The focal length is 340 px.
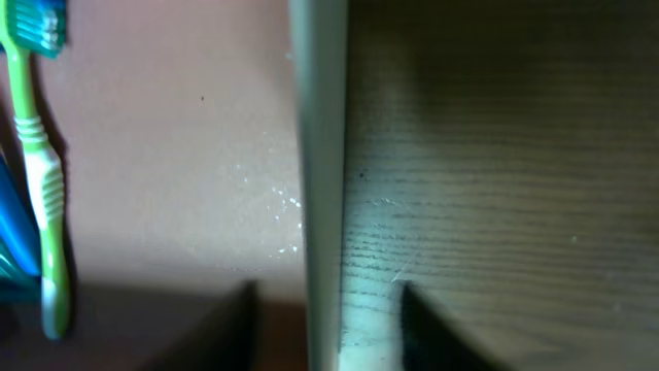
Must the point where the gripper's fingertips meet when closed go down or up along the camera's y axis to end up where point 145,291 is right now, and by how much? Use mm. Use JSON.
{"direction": "down", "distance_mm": 20}

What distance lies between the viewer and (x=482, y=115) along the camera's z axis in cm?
12.0

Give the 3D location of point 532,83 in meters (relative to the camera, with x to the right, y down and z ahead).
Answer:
(0.071, -0.034, 0.113)

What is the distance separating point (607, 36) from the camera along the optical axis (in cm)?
10.5

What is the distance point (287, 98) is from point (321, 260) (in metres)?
0.07

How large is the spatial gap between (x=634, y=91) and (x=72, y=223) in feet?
0.77

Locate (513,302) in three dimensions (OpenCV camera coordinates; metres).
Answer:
(0.086, 0.054, 0.152)

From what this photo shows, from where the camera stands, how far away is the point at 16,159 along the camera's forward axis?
0.14 metres

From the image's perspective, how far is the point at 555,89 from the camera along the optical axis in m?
0.11

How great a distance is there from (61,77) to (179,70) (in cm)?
4.9

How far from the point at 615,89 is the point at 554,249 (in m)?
0.07

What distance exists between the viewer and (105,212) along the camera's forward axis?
0.15m

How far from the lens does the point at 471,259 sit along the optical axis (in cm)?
14.5

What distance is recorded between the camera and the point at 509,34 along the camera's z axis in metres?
0.11

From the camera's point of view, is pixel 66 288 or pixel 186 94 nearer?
pixel 186 94

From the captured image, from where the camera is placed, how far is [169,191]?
0.476 feet

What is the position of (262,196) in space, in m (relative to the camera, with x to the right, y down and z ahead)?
(-0.027, 0.005, 0.141)

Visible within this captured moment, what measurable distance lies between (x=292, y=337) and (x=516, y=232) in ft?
0.39

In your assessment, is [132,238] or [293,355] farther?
[293,355]

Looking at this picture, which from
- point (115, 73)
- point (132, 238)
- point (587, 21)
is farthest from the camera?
point (132, 238)

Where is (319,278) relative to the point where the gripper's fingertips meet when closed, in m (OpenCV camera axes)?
(-0.003, 0.009, 0.061)

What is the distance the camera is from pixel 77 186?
148mm

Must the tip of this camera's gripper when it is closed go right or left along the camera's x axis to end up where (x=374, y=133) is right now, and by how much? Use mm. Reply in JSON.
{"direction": "right", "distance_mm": 18}

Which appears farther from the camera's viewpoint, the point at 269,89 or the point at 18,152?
the point at 18,152

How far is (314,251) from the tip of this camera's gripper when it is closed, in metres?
0.06

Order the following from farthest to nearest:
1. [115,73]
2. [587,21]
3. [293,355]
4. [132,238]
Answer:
[293,355]
[132,238]
[115,73]
[587,21]
